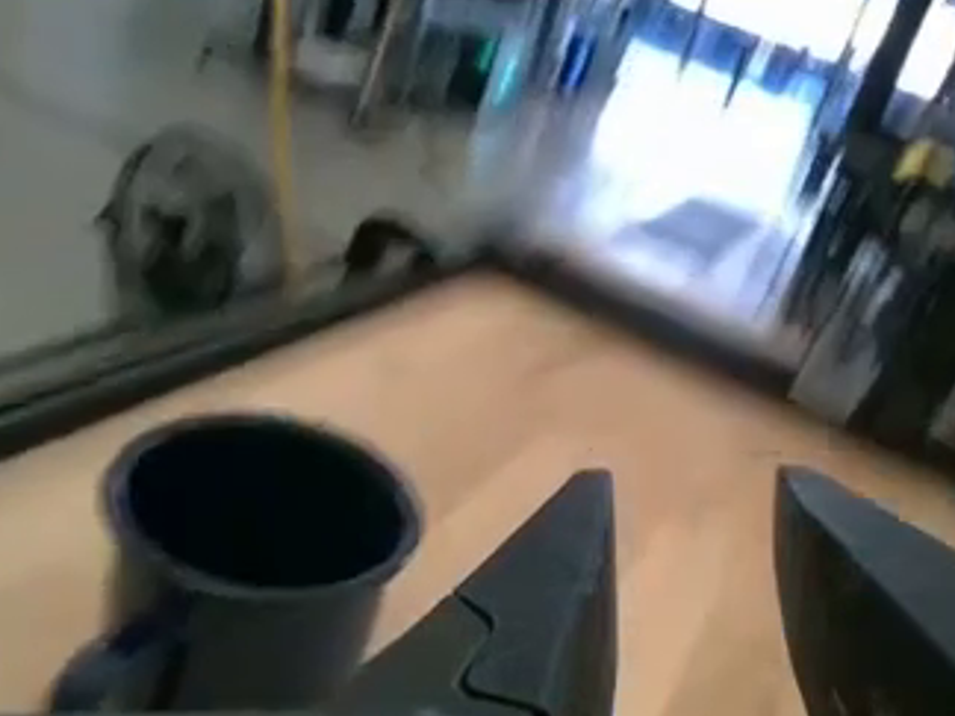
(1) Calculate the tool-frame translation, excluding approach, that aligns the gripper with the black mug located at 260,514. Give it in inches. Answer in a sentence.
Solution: To center the black mug located at 260,514 on the tool axis, the gripper moves 5.5 in left and 5.3 in down.
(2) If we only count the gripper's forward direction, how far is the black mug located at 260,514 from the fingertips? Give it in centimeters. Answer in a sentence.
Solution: Along where the gripper points, the separation between its tips and the black mug located at 260,514 is 22.2 cm.
